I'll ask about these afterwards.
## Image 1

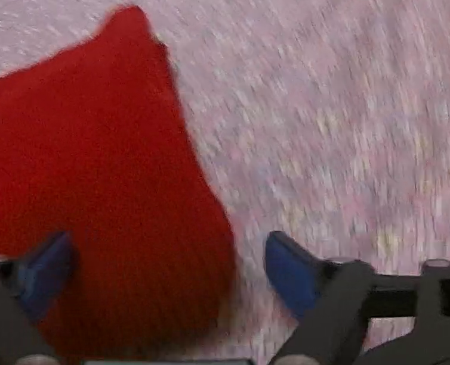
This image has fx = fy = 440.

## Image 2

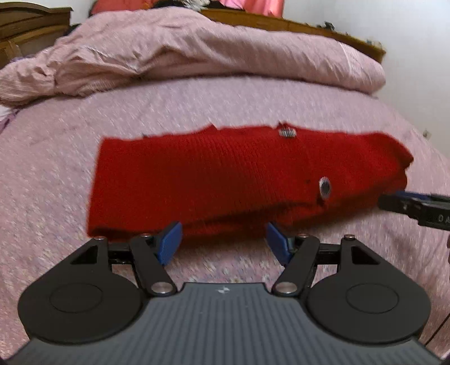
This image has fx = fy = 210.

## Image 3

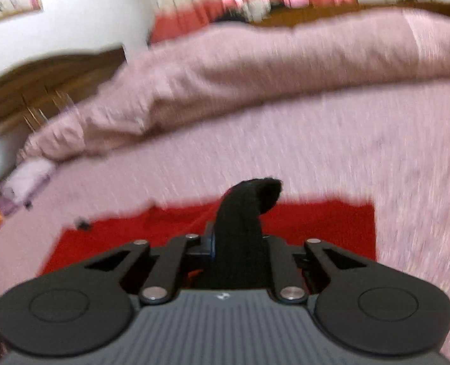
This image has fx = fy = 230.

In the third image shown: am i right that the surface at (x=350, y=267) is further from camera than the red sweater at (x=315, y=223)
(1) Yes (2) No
2
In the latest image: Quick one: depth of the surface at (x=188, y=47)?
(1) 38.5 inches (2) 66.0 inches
1
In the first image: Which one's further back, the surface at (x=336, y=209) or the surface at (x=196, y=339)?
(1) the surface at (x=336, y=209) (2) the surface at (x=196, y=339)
1
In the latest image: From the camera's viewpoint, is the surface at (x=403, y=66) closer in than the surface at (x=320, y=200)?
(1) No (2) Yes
1
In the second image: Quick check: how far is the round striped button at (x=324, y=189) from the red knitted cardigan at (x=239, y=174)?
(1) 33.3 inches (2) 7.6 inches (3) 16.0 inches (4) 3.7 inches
4
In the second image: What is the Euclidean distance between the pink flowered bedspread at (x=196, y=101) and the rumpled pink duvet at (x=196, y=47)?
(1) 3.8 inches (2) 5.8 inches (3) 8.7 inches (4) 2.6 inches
3
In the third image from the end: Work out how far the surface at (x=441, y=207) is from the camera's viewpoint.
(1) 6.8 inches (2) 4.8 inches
1
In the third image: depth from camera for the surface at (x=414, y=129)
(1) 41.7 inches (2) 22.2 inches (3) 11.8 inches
3
